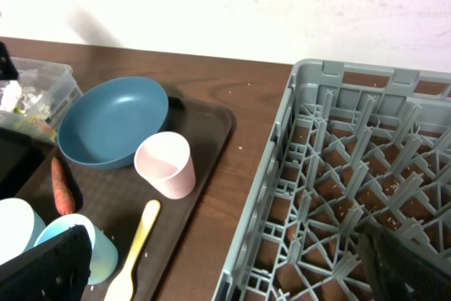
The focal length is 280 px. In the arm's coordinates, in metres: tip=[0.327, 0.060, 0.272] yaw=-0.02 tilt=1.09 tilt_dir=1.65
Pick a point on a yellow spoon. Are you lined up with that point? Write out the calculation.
Yellow spoon: at (123, 281)
Spot straight below the gripper: below the picture
Error right in the picture ≈ -0.173 m
Error up in the picture ≈ 0.045 m
Picture right, in the arm's axes = (cos(yaw), sin(yaw)) = (cos(-0.02), sin(-0.02)) = (1.000, -0.020)
Picture up, in the arm's axes = (-sin(yaw), cos(yaw)) = (0.020, 1.000)
Move = error right * picture right + error up * picture up = -0.173 * (1.000, -0.020) + 0.045 * (0.020, 1.000) = (-0.172, 0.048) m
New position = tip + move = (0.327, 0.060) + (-0.172, 0.048) = (0.155, 0.108) m
Length of the move = sqrt((-0.172)^2 + 0.048^2) = 0.179 m
Lined up (within 0.02 m)? 0.179 >= 0.02, so no
